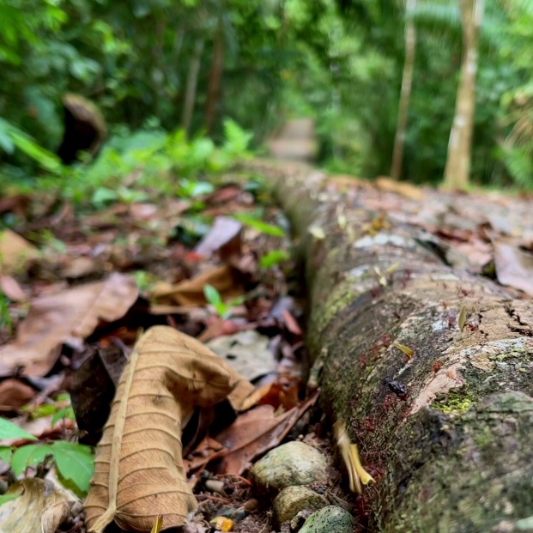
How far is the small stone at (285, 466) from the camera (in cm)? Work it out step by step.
Opposite edges: (250, 471), (327, 460)
True size ≈ 3.9 cm
Size in the image = √((327 - 250)² + (471 - 460)²) = 78 px
Focal length ≈ 740 px
Distance from the camera = focal length · true size / size in the image = 740 · 3.9 / 78 = 37.0 cm
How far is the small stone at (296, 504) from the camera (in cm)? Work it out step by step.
Opposite edges: (274, 520), (325, 498)
True size ≈ 2.6 cm
Size in the image = √((325 - 274)² + (520 - 498)²) = 56 px
Distance from the camera = focal length · true size / size in the image = 740 · 2.6 / 56 = 34.4 cm
